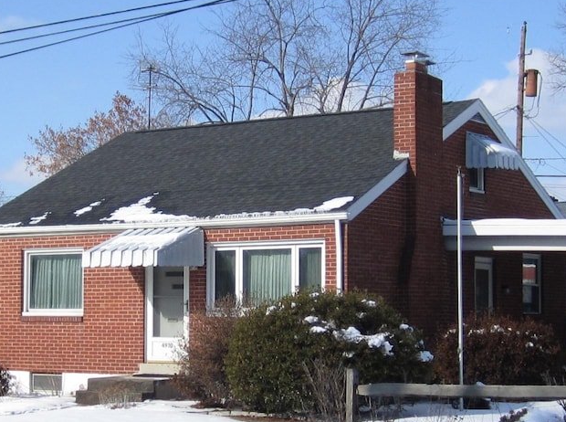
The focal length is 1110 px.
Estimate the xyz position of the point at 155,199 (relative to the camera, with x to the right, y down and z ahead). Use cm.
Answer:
(-244, -22, 2136)

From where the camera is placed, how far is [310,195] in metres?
19.4

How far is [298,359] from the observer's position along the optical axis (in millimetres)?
15260

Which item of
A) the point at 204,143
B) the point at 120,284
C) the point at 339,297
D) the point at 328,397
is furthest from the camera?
the point at 204,143

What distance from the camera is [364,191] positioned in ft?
61.8

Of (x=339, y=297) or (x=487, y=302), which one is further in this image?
(x=487, y=302)

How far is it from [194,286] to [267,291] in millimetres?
1462

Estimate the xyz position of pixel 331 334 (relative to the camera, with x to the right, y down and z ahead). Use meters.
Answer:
(0.67, 1.70, 15.22)

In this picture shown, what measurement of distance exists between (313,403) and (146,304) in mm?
6004

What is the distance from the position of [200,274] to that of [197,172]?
10.9 ft

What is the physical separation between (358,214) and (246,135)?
20.3 feet

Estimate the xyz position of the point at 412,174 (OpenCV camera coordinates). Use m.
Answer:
(2.33, -0.65, 20.10)

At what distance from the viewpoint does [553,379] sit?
1607 centimetres

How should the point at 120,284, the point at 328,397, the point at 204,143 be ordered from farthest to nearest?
the point at 204,143 → the point at 120,284 → the point at 328,397

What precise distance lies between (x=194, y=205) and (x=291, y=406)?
6.02 meters

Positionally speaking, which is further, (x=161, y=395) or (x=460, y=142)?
(x=460, y=142)

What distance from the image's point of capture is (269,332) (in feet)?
50.9

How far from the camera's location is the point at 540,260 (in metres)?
24.4

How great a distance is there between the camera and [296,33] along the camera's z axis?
43.4 m

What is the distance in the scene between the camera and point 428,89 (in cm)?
2044

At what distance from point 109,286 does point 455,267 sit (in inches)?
258

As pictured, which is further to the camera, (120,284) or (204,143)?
(204,143)

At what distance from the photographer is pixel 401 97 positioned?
20213 mm
